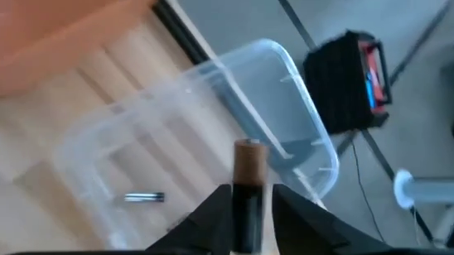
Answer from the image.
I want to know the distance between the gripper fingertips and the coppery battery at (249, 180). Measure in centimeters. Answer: The gap is 0.8 centimeters.
